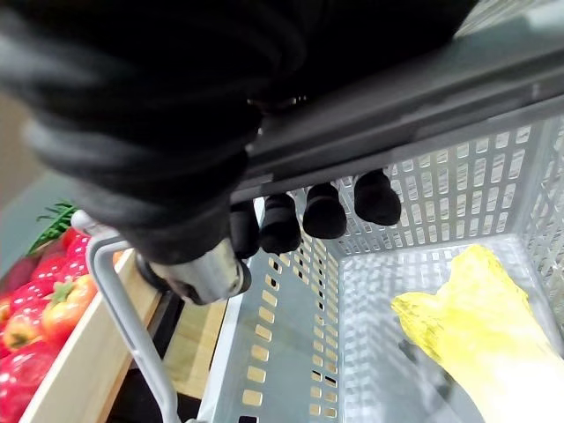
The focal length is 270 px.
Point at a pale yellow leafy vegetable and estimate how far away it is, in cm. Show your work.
Pixel: (477, 328)
Edges: (455, 379), (533, 315)
Span in the image = sqrt((533 - 455)^2 + (379 - 315)^2) = 101 px
True span ≈ 7.9 cm
Distance = focal length * true span / span in the image = 270 * 7.9 / 101 = 21.1 cm
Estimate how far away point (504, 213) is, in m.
0.272
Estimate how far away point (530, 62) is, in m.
0.050
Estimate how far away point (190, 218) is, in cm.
6.0
